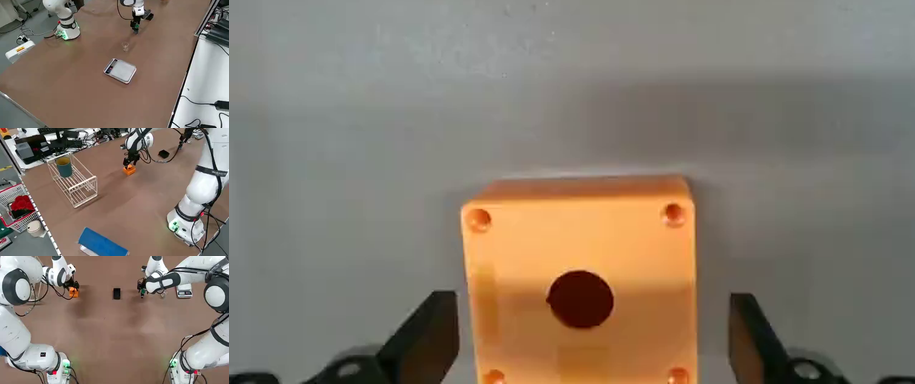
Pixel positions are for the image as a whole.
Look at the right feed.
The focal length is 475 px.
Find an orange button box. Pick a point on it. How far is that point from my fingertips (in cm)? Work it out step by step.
Where the fingertips would meet: at (596, 300), depth ≈ 15.6 cm
Orange button box: at (580, 281), depth ≈ 16.2 cm
Ahead = object depth - fingertip depth = 16.2 - 15.6 = 0.6 cm
Right of the fingertips ≈ -0.6 cm
Down from the fingertips ≈ -0.5 cm
Straight-line distance = √(ahead² + right² + down²) = √(0.6² + (-0.6)² + (-0.5)²) = 1.0 cm
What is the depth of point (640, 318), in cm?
15.8
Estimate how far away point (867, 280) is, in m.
0.188
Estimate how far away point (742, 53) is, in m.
0.176
